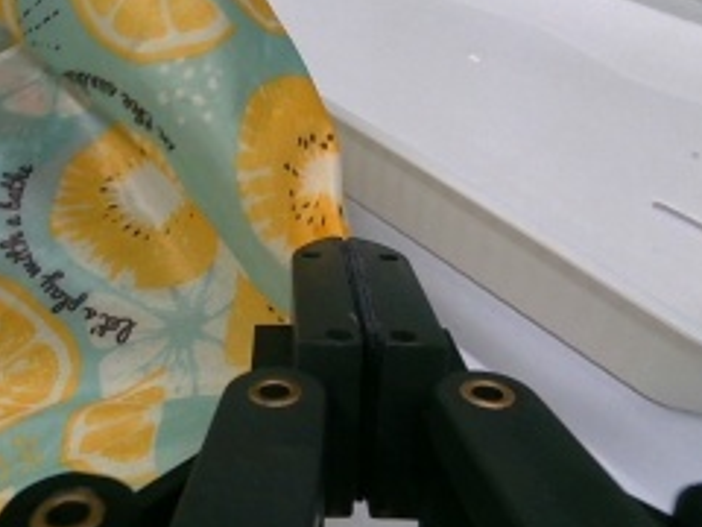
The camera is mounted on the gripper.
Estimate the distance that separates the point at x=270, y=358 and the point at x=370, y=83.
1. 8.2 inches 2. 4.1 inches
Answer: 1.
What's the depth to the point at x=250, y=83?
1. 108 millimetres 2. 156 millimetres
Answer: 2.
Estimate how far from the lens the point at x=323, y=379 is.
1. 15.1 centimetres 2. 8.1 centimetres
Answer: 2.
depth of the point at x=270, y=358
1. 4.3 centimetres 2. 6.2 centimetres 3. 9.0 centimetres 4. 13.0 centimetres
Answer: 3.
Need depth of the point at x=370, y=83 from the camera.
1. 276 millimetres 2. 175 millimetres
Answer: 1.
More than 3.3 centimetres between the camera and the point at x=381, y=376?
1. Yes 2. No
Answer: 1.
